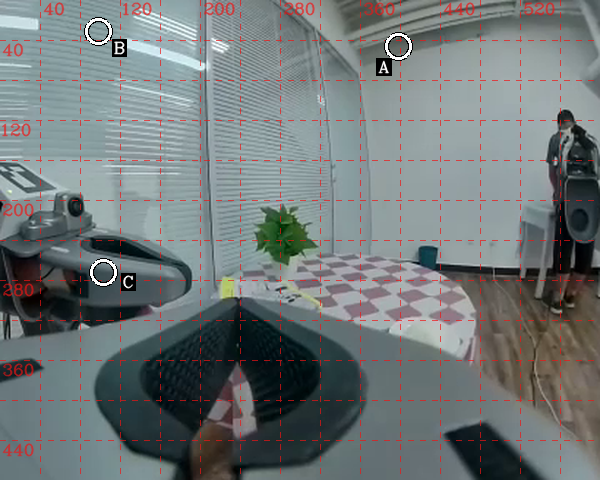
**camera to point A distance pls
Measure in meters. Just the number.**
2.27

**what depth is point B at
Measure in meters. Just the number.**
0.30

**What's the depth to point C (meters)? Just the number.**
0.11

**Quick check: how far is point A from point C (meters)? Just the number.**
3.66

